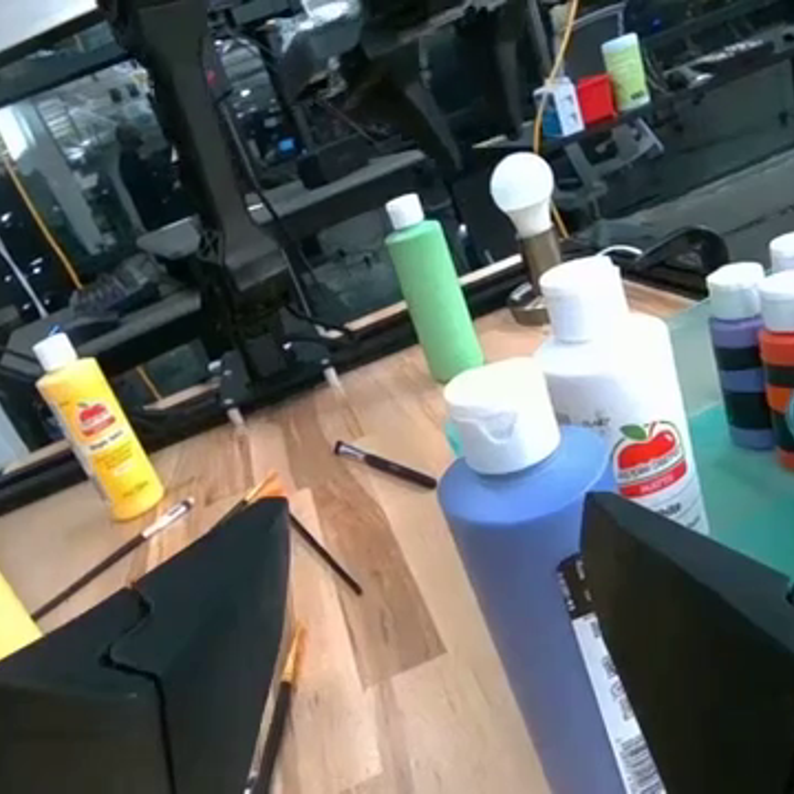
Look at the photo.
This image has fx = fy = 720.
> Estimate the distance from the camera to the blue bottle at (530, 561).
18.7 cm.
> Tell me the horizontal and vertical moves to align the end effector with the blue bottle at (530, 561).
Right by 2.9 cm, down by 5.0 cm.
